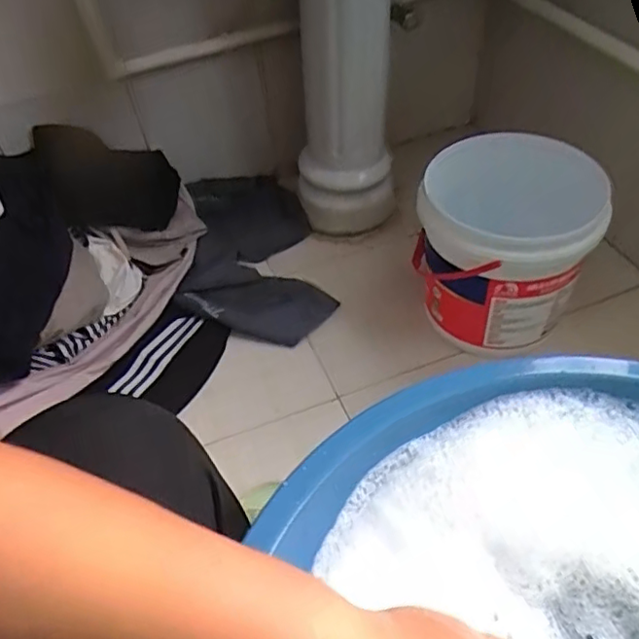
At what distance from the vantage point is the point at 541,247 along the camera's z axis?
819mm

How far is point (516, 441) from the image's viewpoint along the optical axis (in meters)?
0.419

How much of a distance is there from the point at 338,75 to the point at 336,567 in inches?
33.62

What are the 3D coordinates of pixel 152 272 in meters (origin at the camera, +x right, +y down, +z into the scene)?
(-0.296, -0.083, 1.073)

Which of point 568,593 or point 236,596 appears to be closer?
point 236,596

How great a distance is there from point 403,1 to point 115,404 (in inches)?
35.52

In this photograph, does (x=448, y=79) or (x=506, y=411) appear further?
(x=448, y=79)

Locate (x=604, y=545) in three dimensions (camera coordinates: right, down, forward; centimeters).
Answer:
(18.6, 14.8, 39.6)

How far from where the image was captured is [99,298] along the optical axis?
40.06 inches

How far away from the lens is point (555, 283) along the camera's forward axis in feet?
2.815

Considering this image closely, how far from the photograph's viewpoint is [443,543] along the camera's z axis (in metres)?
0.395

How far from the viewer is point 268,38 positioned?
1.134 m

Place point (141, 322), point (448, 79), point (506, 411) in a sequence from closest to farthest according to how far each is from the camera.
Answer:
point (506, 411) < point (141, 322) < point (448, 79)

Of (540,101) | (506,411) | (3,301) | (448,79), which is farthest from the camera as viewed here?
(540,101)

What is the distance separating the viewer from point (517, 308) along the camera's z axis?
893 millimetres

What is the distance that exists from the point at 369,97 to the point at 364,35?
99mm

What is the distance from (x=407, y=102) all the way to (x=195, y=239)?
0.496 meters

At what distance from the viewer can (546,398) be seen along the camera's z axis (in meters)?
0.451

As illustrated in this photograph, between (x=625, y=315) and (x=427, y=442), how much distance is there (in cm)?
72.4

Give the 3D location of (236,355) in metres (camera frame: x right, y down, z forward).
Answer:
(-0.139, 0.061, 1.019)

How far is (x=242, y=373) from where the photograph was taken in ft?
3.226

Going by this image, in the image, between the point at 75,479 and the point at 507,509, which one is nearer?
the point at 75,479

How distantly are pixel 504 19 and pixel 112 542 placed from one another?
4.159ft
